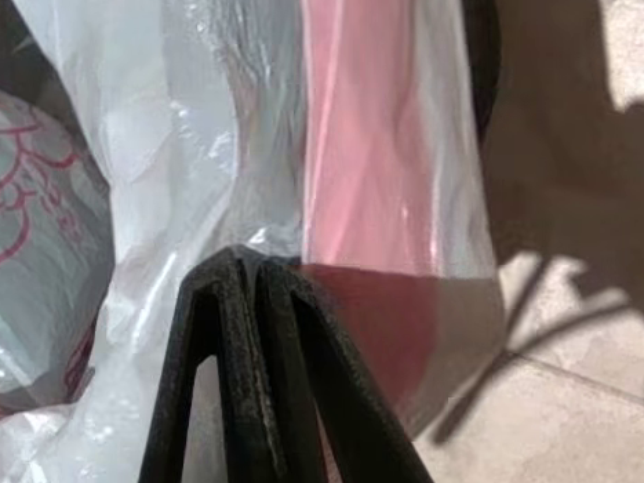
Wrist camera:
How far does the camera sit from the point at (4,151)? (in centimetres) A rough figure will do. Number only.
26
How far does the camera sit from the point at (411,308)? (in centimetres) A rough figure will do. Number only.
14
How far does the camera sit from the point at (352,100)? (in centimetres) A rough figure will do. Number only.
14
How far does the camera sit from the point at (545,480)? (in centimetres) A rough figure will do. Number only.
40
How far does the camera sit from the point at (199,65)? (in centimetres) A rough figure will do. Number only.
14
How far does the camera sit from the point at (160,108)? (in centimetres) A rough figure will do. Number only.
14
